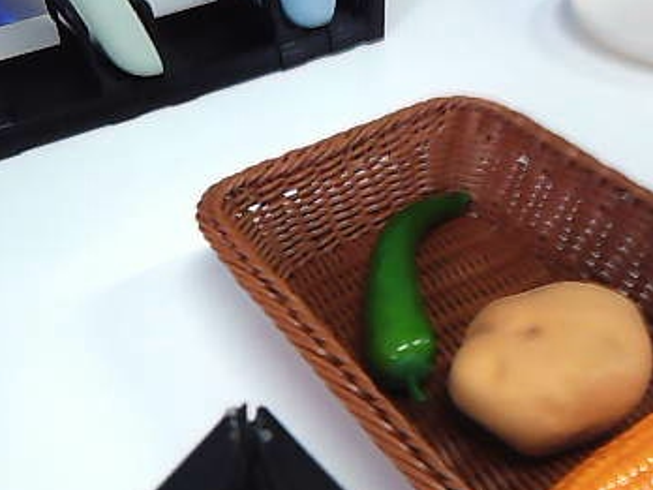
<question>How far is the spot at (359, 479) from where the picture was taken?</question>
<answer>approximately 14.9 inches</answer>
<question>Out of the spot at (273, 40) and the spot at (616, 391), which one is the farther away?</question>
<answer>the spot at (273, 40)</answer>
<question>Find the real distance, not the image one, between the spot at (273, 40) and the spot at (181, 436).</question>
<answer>approximately 14.2 inches</answer>
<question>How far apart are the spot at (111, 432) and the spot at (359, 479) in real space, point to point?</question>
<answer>approximately 4.7 inches</answer>
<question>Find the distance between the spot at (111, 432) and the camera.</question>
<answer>approximately 15.8 inches</answer>
